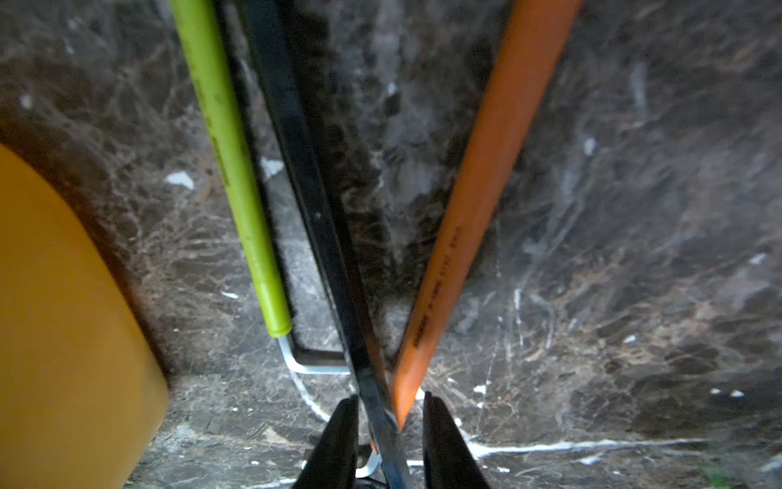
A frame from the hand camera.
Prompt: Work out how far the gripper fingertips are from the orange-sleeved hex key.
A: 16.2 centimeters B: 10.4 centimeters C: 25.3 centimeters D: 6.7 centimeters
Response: B

